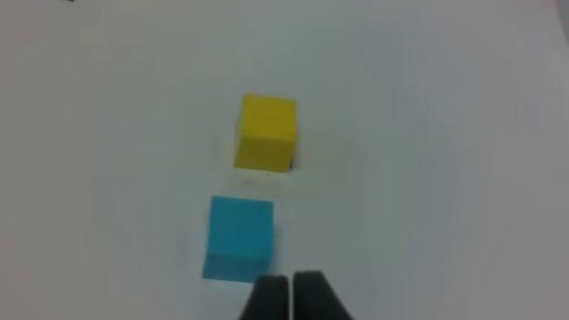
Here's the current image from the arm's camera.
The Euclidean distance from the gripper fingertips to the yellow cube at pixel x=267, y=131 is 29.1 cm.
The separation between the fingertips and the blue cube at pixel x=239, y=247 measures 23.5 cm.
